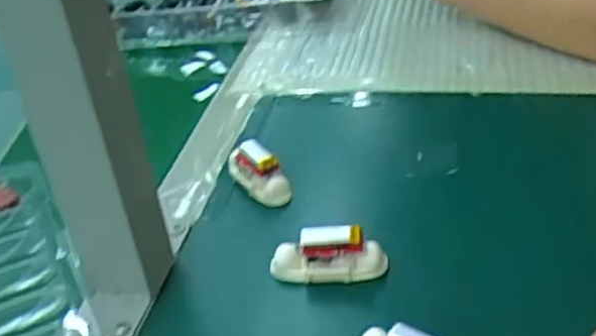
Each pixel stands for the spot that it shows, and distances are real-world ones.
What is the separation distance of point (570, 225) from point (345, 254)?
269 mm

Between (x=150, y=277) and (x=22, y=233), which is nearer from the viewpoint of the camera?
(x=150, y=277)

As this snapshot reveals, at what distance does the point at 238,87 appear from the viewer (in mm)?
582

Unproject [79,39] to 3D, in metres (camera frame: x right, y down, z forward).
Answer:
(-0.098, -0.057, 0.298)

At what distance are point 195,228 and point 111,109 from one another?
0.403 ft

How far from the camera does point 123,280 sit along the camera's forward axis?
1.241 ft

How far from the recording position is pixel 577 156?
0.524 metres

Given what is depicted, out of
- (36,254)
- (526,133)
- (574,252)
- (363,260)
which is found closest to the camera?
(363,260)

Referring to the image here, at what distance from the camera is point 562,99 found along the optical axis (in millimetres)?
509

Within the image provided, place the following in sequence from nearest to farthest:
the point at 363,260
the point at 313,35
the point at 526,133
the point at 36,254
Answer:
the point at 363,260, the point at 36,254, the point at 526,133, the point at 313,35

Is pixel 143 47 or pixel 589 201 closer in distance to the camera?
pixel 589 201

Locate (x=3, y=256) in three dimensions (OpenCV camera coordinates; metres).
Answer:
(-0.183, 0.055, 0.412)

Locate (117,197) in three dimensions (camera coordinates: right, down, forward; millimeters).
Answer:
(-96, 15, 353)

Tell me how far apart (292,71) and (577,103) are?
9.26 inches

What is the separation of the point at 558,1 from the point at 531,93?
0.266 ft

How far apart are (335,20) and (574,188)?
0.907 ft

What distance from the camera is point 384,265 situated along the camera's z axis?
0.371 metres

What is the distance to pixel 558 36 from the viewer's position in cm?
54.9

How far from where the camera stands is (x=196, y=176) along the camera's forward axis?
1.567ft

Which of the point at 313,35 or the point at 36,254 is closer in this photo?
the point at 36,254

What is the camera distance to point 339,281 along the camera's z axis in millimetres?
375

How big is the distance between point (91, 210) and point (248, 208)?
0.390ft

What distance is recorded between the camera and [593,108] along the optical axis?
0.504 metres
